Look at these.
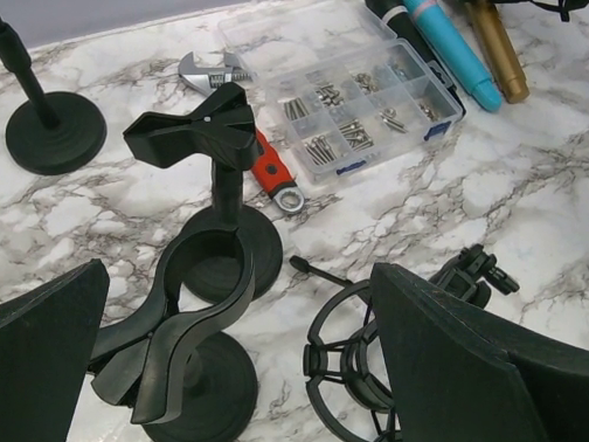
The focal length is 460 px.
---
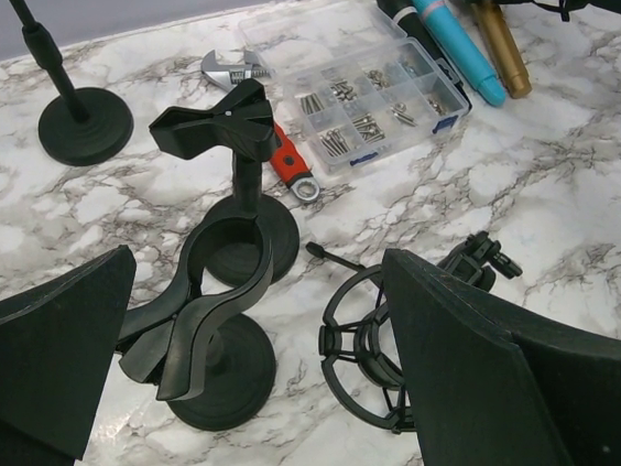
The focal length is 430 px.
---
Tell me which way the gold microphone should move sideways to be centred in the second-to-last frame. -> Left.
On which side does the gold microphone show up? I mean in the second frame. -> Right.
